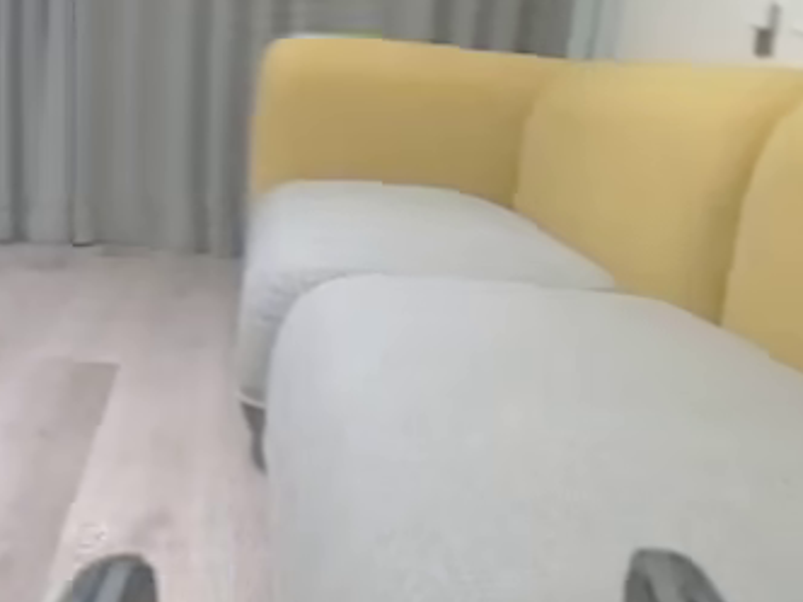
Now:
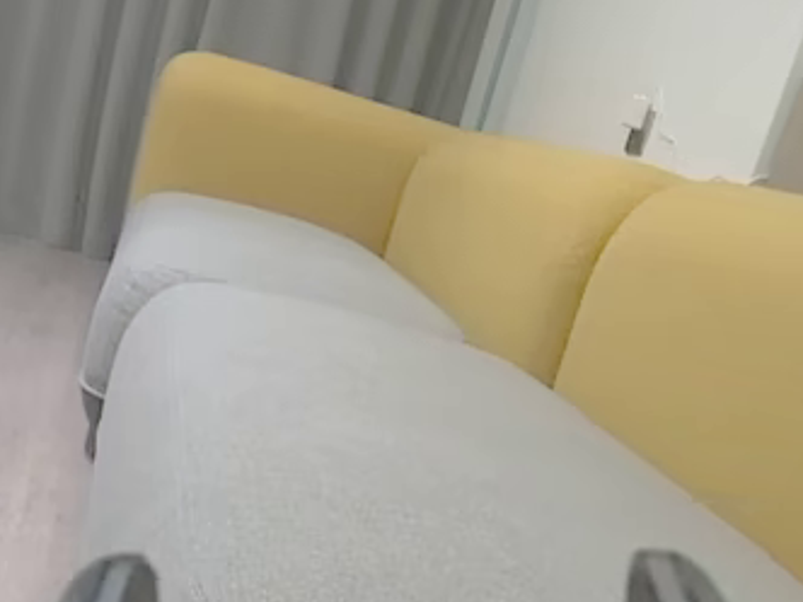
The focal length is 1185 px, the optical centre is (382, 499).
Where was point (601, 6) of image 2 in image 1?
out of view
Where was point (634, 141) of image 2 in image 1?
[763, 42]
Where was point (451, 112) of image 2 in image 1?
[557, 46]
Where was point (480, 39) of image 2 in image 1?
out of view
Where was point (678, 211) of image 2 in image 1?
out of view
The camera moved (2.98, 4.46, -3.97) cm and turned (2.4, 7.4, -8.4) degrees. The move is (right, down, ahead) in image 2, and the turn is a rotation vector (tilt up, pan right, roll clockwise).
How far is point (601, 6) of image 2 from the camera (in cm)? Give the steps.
In image 1: out of view, so can't triangulate
Depth by eye ≈ 274.0 cm
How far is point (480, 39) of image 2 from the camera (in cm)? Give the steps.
In image 1: out of view, so can't triangulate
Depth by eye ≈ 364.0 cm
